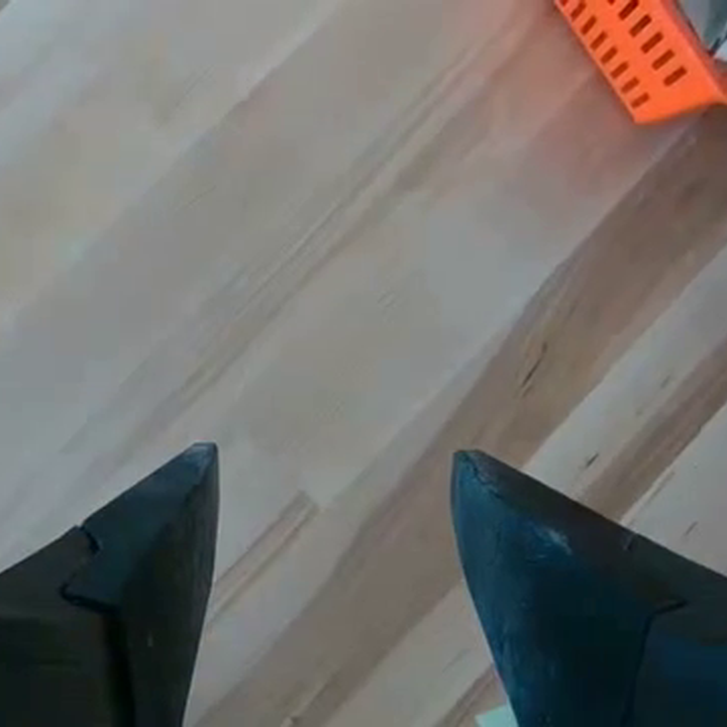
Check the distance from my fingertips to the bin @ (685, 49). In cm, please. Roughly is fine. Approx. 20 centimetres
